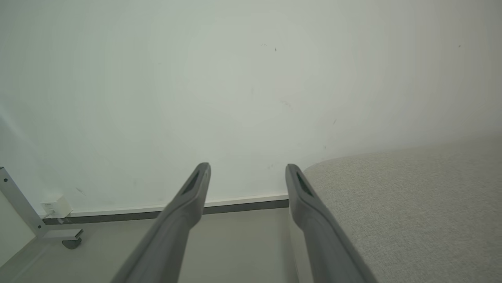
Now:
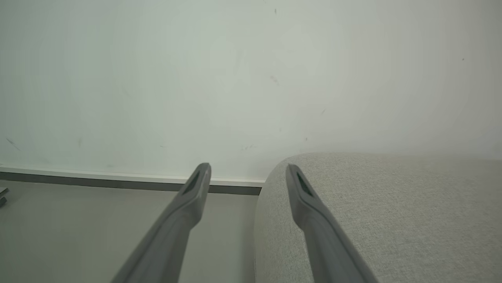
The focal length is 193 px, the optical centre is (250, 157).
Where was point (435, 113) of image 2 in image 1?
[444, 101]
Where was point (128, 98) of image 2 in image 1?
[171, 141]
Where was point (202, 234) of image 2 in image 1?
[246, 248]
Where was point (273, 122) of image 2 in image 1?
[291, 139]
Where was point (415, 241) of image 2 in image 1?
[416, 217]
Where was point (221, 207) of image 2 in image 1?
[259, 222]
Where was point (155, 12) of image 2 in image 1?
[184, 73]
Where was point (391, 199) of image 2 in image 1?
[396, 187]
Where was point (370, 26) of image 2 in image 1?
[360, 43]
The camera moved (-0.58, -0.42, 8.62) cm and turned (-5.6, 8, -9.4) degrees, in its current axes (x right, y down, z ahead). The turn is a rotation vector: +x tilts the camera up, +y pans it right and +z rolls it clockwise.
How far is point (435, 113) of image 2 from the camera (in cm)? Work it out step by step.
Match in image 1: (444, 101)
Lens distortion: too large to triangulate
Depth by eye ~ 57.1 cm
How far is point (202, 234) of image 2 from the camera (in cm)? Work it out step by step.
Match in image 1: (246, 248)
Lens distortion: small
Without the rotation = (246, 248) rotated by (5.6, -8, 9.4) degrees = (207, 223)
Parallax in y = 223 - 234 = -11 px
Pixels from centre = 223 - 157 = 66 px
Depth = (focal length * move down - pixels from centre * move ahead) / parallax = (193 * (-0.42) - 66 * 8.62) / (-11) = (-81.06 - 568.92) / (-11) = -649.98 / (-11) = 59.1 cm
